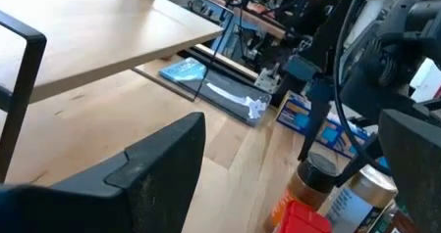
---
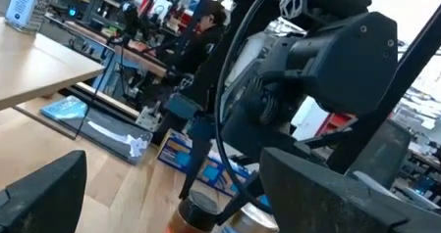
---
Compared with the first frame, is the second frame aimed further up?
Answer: yes
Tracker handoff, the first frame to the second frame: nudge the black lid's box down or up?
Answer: down
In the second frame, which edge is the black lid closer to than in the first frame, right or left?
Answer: left
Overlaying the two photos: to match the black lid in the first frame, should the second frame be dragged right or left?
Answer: right
